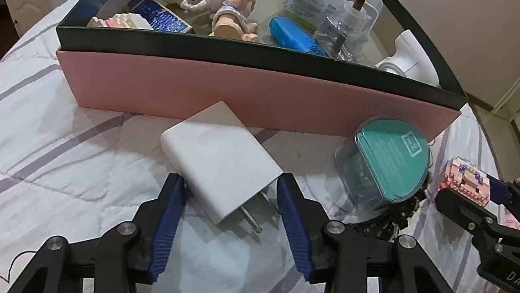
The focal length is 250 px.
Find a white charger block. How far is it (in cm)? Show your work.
Location: (221, 162)
Edges: (185, 182), (250, 132)
Size in pixels = √((250 - 185)² + (182 - 132)²) = 82 px
Actual size ≈ 3.8 cm
Distance from the camera = focal length · actual size / size in pixels = 250 · 3.8 / 82 = 11.6 cm
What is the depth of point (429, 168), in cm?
15.4
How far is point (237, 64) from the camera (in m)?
0.116
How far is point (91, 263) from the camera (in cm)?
6.0
